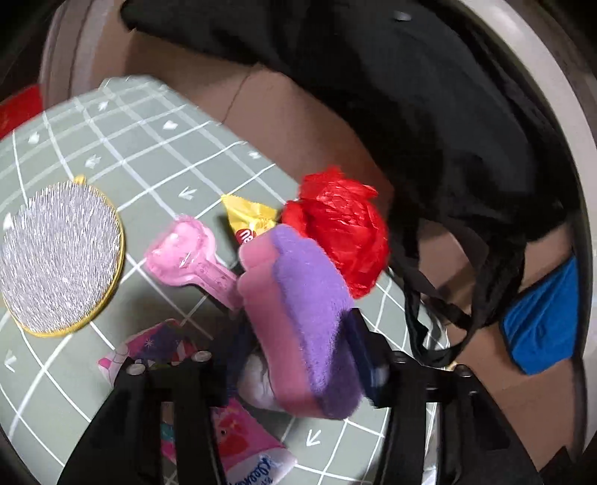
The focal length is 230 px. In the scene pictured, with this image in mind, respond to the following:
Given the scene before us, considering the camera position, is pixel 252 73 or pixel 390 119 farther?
pixel 252 73

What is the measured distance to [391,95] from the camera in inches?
5.32

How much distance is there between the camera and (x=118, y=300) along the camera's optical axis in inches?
4.13

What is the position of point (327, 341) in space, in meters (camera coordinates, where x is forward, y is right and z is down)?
(0.092, 0.012, 0.038)

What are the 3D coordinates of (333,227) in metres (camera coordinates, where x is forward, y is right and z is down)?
(0.151, 0.022, -0.017)

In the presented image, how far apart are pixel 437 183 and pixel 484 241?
0.114 m

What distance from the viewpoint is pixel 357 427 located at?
14.5 cm

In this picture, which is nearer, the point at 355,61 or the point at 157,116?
the point at 355,61

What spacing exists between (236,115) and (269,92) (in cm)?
5.3

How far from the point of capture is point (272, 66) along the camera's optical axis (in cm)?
18.5

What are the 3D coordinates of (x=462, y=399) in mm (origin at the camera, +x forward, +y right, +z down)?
(47, 52, 47)

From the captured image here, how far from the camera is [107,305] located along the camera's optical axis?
3.89 inches

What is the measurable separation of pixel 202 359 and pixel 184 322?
6.6 centimetres

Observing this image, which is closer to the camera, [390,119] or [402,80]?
[402,80]

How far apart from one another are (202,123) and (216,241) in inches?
6.42

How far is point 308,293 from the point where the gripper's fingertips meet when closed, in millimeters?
38

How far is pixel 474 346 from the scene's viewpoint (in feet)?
0.970

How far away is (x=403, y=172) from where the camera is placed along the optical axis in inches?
7.09

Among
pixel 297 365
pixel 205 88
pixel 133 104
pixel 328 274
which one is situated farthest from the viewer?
pixel 205 88

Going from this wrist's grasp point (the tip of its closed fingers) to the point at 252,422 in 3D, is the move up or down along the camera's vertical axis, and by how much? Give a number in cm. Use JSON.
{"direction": "down", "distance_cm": 5.4}

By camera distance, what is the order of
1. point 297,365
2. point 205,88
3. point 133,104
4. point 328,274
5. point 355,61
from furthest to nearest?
point 205,88 > point 133,104 > point 355,61 > point 328,274 > point 297,365

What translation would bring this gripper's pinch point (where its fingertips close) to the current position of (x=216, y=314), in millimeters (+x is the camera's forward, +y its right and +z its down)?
(10, -54, 6)

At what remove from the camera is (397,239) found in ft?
0.767

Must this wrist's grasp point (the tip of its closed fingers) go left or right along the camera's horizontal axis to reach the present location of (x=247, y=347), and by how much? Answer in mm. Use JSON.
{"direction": "left", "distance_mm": 22}

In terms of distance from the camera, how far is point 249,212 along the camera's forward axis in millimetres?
161

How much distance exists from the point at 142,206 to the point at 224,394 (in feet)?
0.488

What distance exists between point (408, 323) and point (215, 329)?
8.52 inches
